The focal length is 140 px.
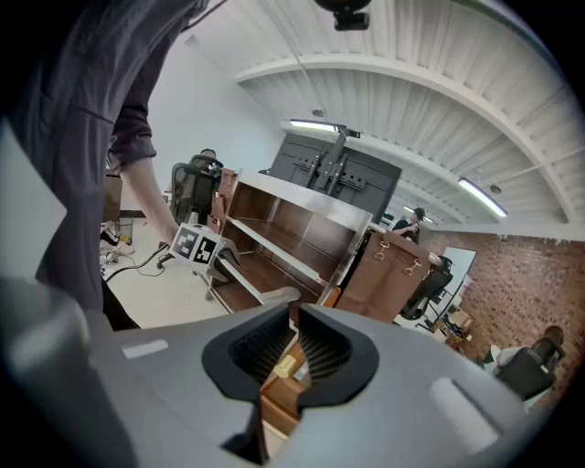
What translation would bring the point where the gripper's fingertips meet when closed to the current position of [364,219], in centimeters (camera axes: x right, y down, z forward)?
(25.3, -10.3, 33.8)

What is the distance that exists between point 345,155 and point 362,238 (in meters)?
0.95

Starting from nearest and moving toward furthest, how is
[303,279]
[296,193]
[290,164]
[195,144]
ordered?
1. [296,193]
2. [303,279]
3. [290,164]
4. [195,144]

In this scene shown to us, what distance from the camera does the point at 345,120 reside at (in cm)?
210.4

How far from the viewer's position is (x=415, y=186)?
305.4 cm

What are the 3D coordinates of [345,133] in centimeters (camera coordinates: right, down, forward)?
(44.3, -84.1, 96.7)

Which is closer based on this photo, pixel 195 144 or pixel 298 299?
pixel 298 299

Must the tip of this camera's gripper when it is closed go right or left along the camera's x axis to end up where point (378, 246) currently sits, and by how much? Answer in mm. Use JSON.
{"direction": "right", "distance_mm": 306}

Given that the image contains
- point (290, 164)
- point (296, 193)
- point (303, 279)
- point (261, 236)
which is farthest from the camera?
point (290, 164)

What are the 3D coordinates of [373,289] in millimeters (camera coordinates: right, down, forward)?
(303, 208, 459)

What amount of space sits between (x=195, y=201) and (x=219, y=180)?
281mm

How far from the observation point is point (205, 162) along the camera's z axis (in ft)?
3.07

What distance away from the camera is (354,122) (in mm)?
2045

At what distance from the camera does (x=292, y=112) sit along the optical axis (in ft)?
8.08

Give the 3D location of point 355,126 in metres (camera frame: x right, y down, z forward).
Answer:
(1.217, -2.116, 2.174)

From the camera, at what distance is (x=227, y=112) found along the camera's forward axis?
1.96m

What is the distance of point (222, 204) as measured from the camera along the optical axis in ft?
2.77

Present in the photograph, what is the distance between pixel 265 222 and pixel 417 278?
3.311ft

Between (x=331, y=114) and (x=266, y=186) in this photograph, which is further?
(x=331, y=114)

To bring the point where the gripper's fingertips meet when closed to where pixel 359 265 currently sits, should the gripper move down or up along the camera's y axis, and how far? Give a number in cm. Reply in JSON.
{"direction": "down", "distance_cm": 6.3}

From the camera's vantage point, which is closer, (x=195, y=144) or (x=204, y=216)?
(x=204, y=216)

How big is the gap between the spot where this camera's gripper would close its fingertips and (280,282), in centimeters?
86.7

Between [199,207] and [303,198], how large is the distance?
3.185ft

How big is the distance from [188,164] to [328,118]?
2.74 metres

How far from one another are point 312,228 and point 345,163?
628 mm

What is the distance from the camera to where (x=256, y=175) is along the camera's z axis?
0.69m

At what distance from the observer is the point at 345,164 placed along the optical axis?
3.538ft
